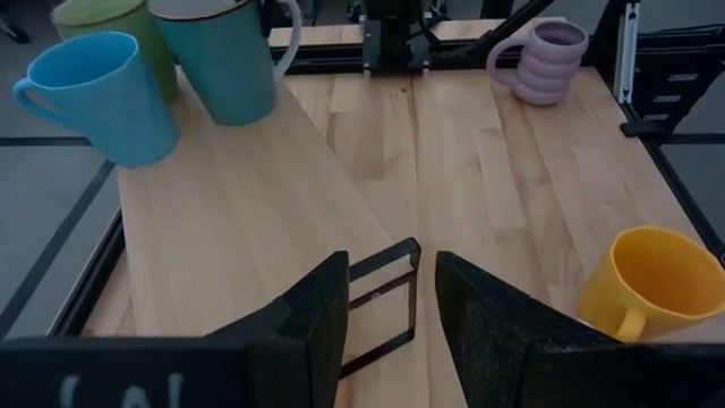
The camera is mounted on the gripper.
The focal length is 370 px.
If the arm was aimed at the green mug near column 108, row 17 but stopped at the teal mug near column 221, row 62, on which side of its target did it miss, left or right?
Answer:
Right.
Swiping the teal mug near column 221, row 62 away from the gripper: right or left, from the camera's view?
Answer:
Left.
